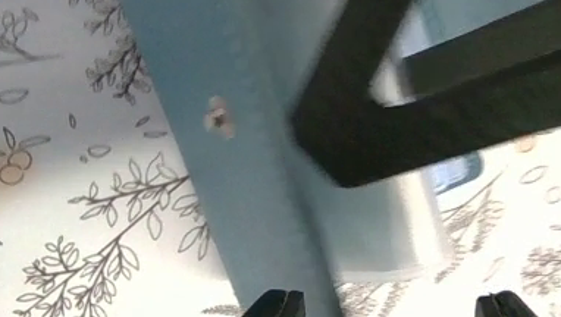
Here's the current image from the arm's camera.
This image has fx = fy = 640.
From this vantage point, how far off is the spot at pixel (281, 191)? ~0.118 metres
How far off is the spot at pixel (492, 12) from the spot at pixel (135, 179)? ~0.107 metres
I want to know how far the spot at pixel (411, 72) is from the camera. ~0.142 metres
